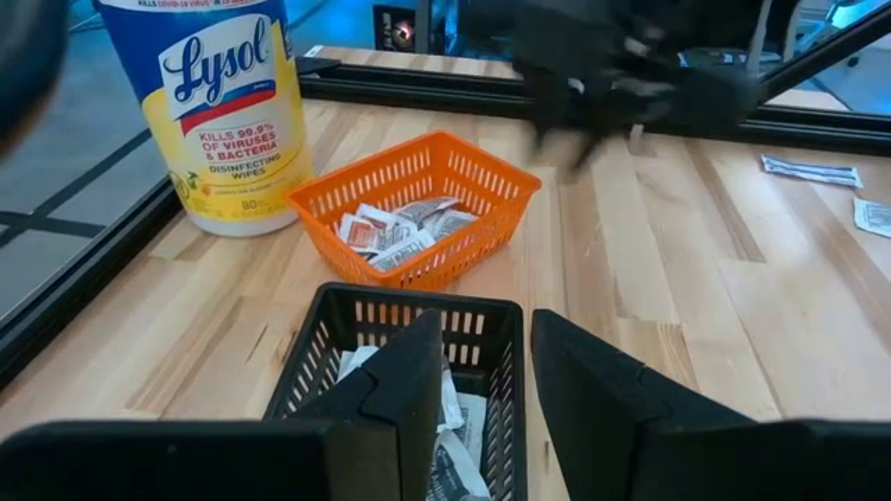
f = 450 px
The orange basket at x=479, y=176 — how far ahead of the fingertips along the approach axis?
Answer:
281 mm
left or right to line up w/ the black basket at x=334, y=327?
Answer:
left
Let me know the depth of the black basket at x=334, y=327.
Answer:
264 mm
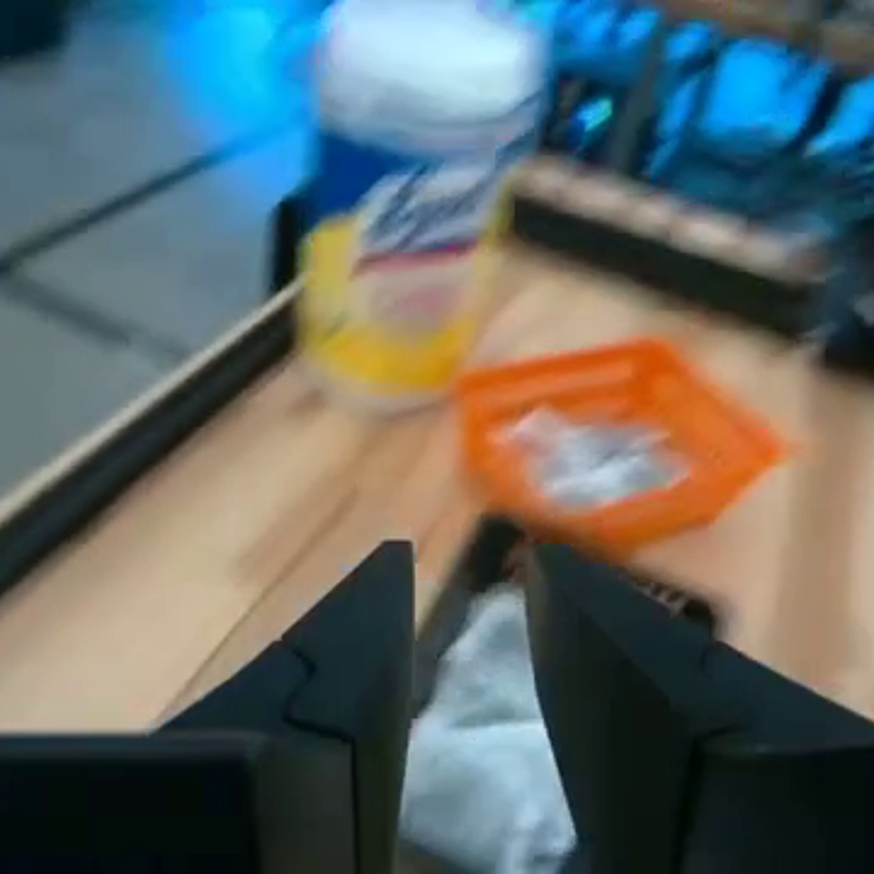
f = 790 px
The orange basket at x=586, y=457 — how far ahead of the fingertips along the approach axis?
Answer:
332 mm
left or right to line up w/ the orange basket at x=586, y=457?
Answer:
right
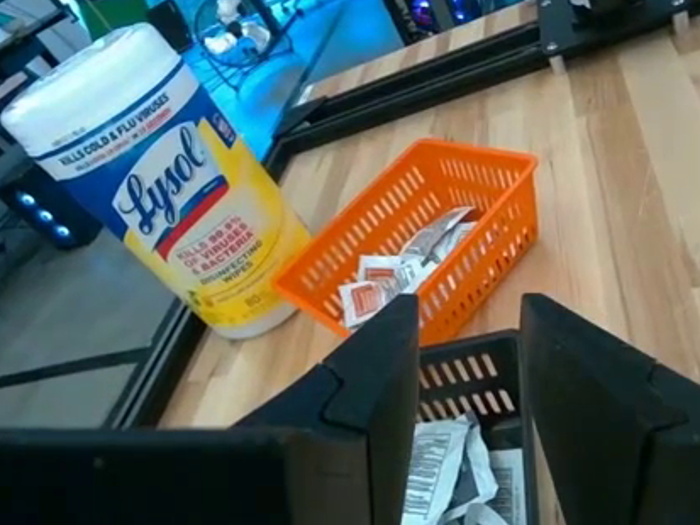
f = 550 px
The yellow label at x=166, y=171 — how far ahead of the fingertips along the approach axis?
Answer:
232 mm
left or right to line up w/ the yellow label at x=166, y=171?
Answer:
left
